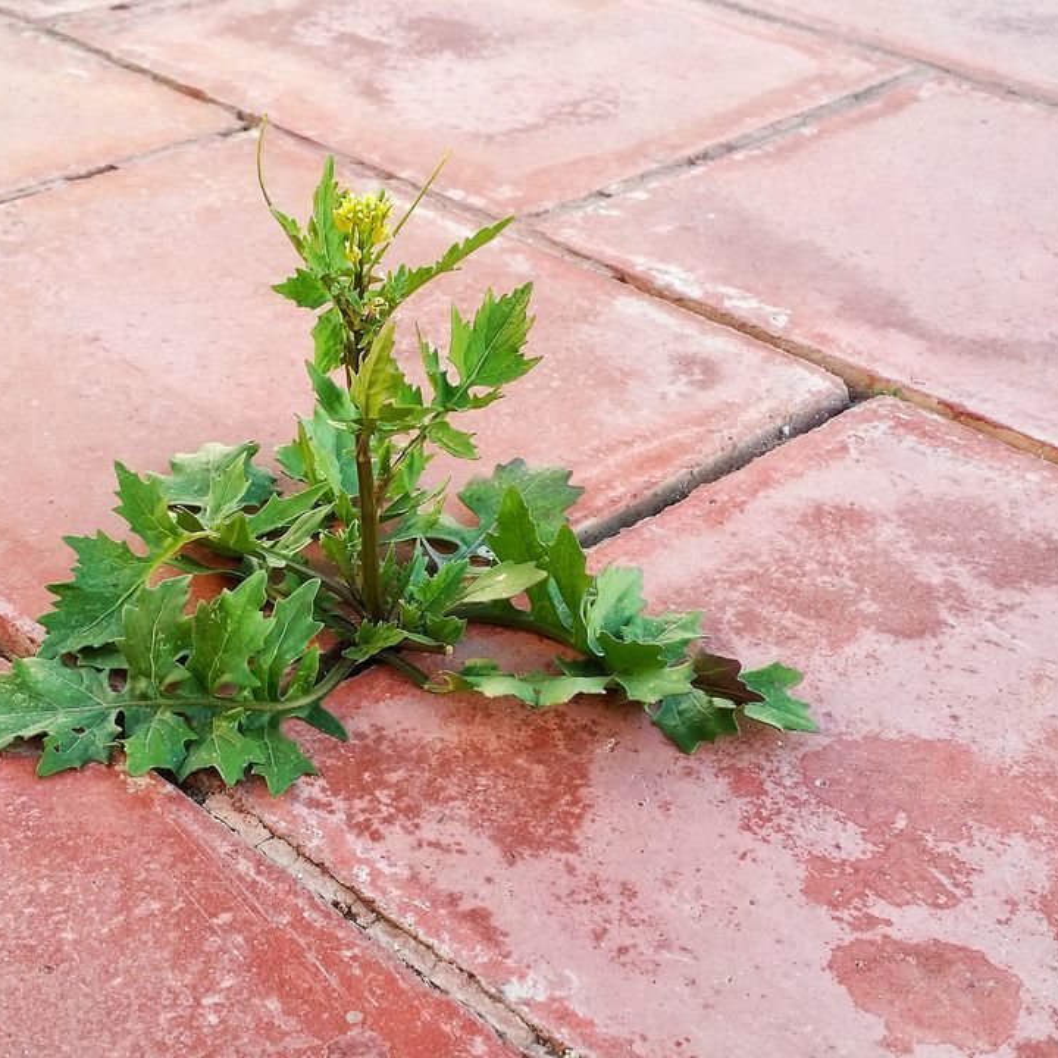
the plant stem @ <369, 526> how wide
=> 0.005 meters
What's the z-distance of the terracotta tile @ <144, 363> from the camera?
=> 0.778 meters
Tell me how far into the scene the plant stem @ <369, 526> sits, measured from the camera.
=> 0.629 meters
